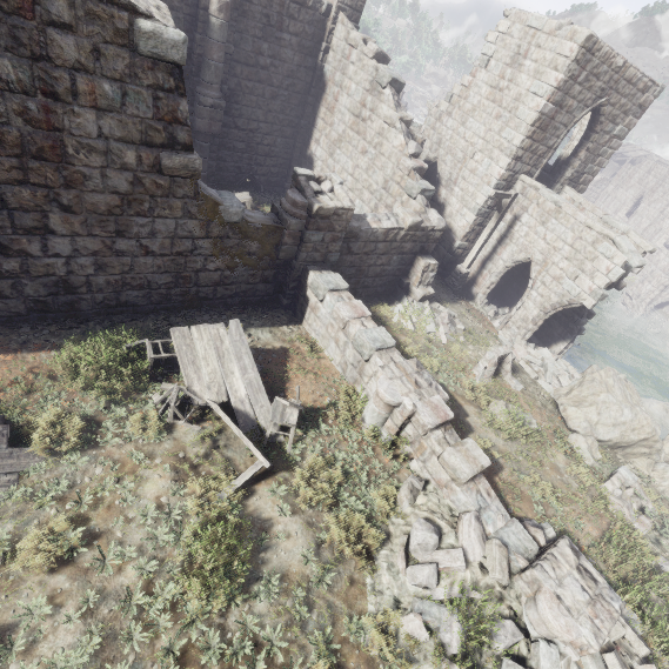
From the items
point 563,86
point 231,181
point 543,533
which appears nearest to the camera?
point 543,533

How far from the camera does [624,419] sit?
11.0 m

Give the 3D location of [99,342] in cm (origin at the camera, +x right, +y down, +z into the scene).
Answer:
(-500, 19, 823)

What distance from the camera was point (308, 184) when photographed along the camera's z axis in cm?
1002

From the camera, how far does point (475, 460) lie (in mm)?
7364

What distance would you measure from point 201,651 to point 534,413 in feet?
34.7

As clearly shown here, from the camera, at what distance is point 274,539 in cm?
624

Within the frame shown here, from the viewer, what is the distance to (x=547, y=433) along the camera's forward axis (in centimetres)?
1089

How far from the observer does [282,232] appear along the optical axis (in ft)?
32.9

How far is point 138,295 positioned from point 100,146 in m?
3.41

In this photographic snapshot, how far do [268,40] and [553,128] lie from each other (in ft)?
38.3

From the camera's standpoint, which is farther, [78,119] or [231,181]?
[231,181]

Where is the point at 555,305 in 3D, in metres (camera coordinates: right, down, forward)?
(8.71, -1.14, 14.51)

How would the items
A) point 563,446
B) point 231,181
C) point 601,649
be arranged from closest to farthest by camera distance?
1. point 601,649
2. point 563,446
3. point 231,181

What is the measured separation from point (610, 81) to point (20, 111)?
18336 mm

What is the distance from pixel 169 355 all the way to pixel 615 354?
30.2 metres

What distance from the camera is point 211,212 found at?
28.3 feet

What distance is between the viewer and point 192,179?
7965 mm

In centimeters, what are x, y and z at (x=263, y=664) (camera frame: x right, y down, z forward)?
(-94, 442, 490)

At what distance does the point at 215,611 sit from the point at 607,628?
6.05 metres

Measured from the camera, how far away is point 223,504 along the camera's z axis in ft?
20.8

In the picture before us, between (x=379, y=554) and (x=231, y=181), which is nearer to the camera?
(x=379, y=554)

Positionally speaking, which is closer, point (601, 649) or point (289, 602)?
point (289, 602)
